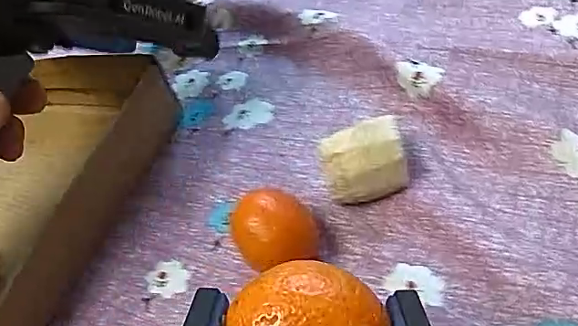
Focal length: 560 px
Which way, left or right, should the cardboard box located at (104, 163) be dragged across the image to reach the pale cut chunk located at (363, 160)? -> right
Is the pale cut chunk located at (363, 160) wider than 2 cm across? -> Yes.
